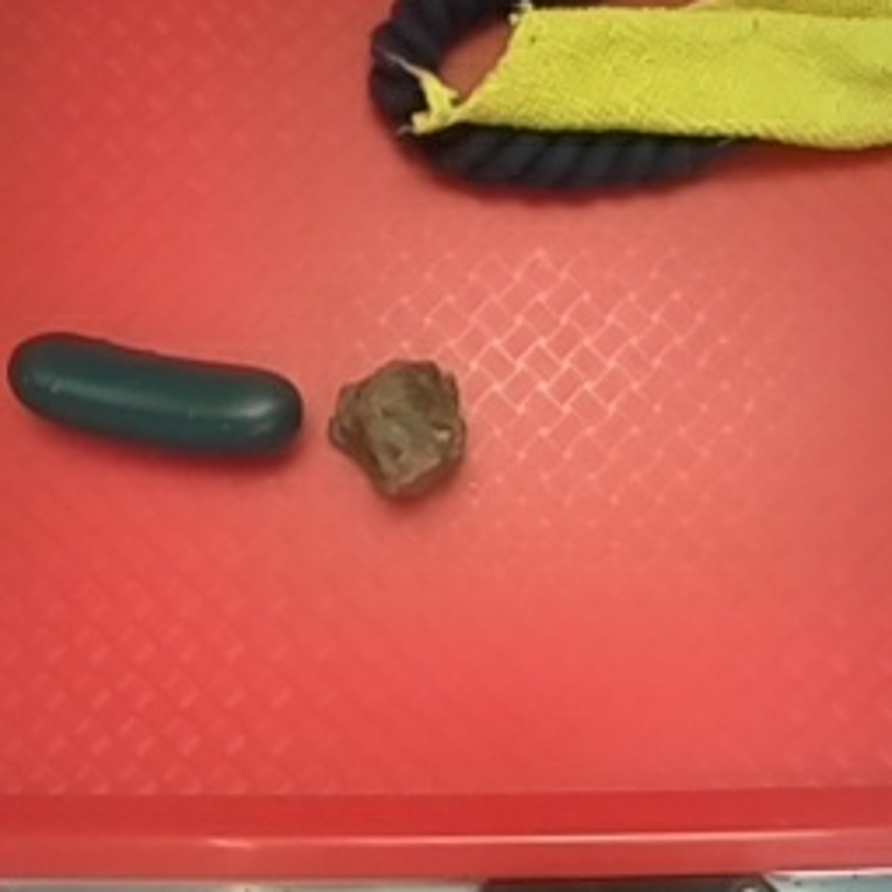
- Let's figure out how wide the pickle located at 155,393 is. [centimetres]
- I'd estimate 2.2 cm.
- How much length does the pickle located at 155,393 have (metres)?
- About 0.072 m, I think.
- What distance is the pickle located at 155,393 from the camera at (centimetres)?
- 27.4 cm.
